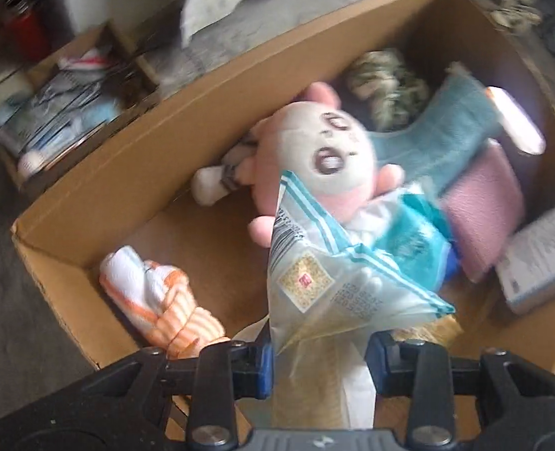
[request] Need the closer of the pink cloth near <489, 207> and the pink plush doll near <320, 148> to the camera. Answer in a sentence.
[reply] The pink cloth near <489, 207> and the pink plush doll near <320, 148> differ in depth, and the closer of them is the pink plush doll.
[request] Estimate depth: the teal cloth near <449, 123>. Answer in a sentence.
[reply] The z-distance from the camera to the teal cloth near <449, 123> is 284 millimetres.
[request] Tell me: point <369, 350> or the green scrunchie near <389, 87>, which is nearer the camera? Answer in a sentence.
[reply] Between the green scrunchie near <389, 87> and point <369, 350>, the nearer to the camera turns out to be point <369, 350>.
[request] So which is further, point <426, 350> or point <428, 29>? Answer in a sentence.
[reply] Between point <426, 350> and point <428, 29>, the object deeper in the scene is point <428, 29>.
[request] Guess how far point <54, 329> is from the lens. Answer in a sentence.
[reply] The distance between the lens and point <54, 329> is 640 millimetres.
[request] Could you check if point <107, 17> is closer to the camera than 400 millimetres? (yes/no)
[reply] no
